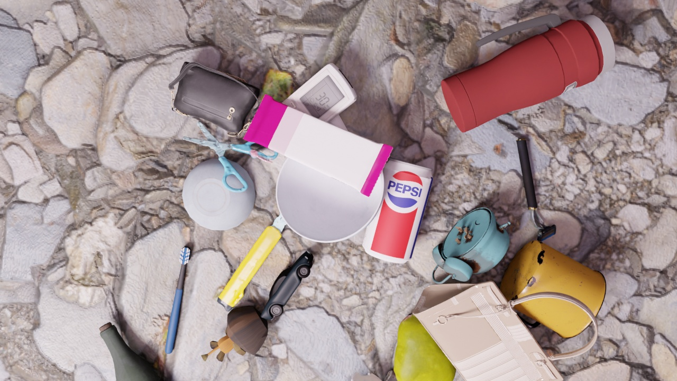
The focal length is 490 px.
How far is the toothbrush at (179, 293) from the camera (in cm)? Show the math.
Opposite edges: (187, 246), (167, 354)
Physical span across the line of sight ≈ 16.3 cm
Span in the image = √((187 - 167)² + (354 - 246)²) = 110 px
Distance = focal length · physical span / span in the image = 490 · 16.3 / 110 = 72.6 cm
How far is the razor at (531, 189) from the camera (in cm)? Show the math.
Opposite edges: (519, 138), (548, 237)
Physical span across the line of sight ≈ 14.5 cm
Span in the image = √((548 - 519)² + (237 - 138)²) = 103 px
Distance = focal length · physical span / span in the image = 490 · 14.5 / 103 = 69.0 cm
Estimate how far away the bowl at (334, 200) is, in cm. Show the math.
Opposite edges: (276, 195), (383, 195)
Physical span across the line of sight ≈ 14.5 cm
Span in the image = 383 - 276 = 107 px
Distance = focal length · physical span / span in the image = 490 · 14.5 / 107 = 66.4 cm
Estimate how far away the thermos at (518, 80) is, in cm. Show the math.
Opposite edges: (443, 96), (610, 33)
Physical span across the line of sight ≈ 23.2 cm
Span in the image = √((610 - 443)² + (96 - 33)²) = 178 px
Distance = focal length · physical span / span in the image = 490 · 23.2 / 178 = 63.9 cm
